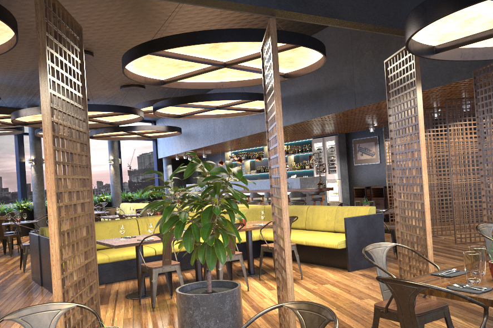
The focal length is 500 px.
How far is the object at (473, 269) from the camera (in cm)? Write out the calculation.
Endpoints: (472, 251), (472, 284)
True size ≈ 19.6 cm
Size in pixels = 284 − 251 = 33 px
Depth = focal length × true size ÷ size in pixels = 500 × 19.6 ÷ 33 = 297.0 cm
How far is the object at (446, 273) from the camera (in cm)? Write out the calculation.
Endpoints: (430, 273), (465, 273)
True size ≈ 23.2 cm
Size in pixels = 465 − 430 = 35 px
Depth = focal length × true size ÷ size in pixels = 500 × 23.2 ÷ 35 = 331.4 cm
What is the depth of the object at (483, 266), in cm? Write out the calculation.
Endpoints: (470, 245), (485, 274)
True size ≈ 20.7 cm
Size in pixels = √((485 − 470)² + (274 − 245)²) = 33 px
Depth = focal length × true size ÷ size in pixels = 500 × 20.7 ÷ 33 = 313.6 cm
